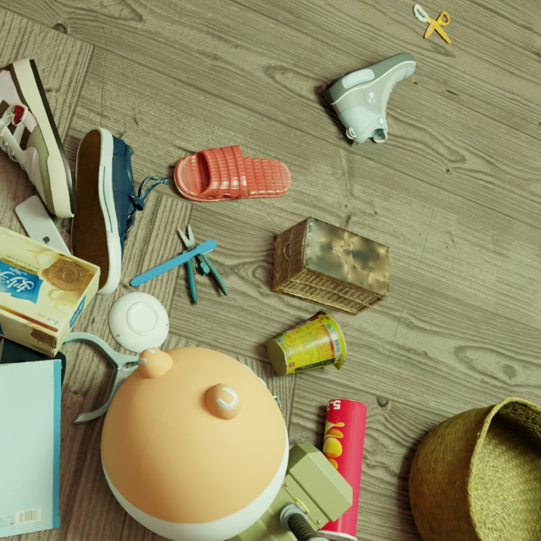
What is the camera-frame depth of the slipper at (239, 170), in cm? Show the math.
Edges: (173, 177), (289, 170)
True size across the line of sight: about 21.6 cm
Size in pixels = sqrt((289 - 173)^2 + (177 - 170)^2) = 116 px
Focal length: about 710 px
Distance = focal length * true size / size in pixels = 710 * 21.6 / 116 = 132.2 cm
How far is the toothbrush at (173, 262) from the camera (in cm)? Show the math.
Edges: (129, 284), (215, 242)
True size across the line of sight: about 16.5 cm
Size in pixels = sqrt((215 - 129)^2 + (284 - 242)^2) = 96 px
Distance = focal length * true size / size in pixels = 710 * 16.5 / 96 = 122.0 cm
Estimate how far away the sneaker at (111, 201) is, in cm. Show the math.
Edges: (111, 134), (101, 294)
True size across the line of sight: about 26.8 cm
Size in pixels = sqrt((111 - 101)^2 + (294 - 134)^2) = 160 px
Distance = focal length * true size / size in pixels = 710 * 26.8 / 160 = 118.9 cm
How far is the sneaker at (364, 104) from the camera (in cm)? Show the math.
Edges: (324, 98), (416, 63)
True size across the line of sight: about 20.8 cm
Size in pixels = sqrt((416 - 324)^2 + (98 - 63)^2) = 98 px
Distance = focal length * true size / size in pixels = 710 * 20.8 / 98 = 150.7 cm
